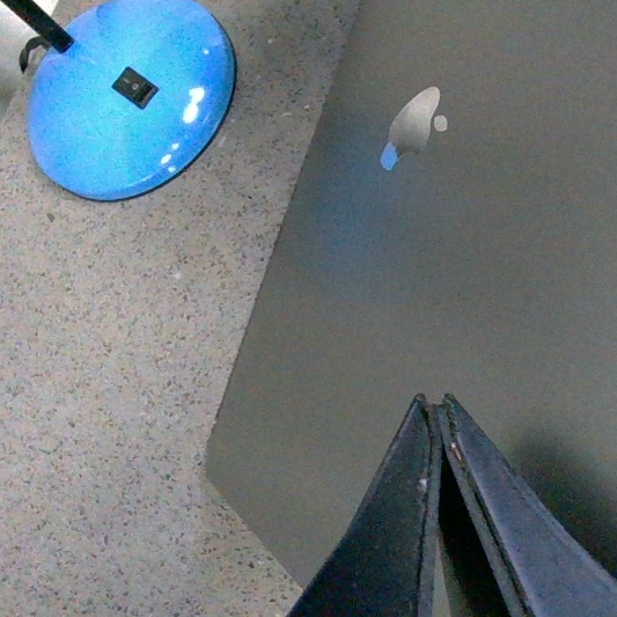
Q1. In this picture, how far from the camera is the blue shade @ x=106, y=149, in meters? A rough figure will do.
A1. 0.30 meters

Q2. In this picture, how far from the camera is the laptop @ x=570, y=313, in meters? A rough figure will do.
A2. 0.12 meters

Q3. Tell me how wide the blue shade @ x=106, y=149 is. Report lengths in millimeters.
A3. 136 millimeters

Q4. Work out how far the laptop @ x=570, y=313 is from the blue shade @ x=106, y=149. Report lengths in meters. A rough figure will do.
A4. 0.28 meters

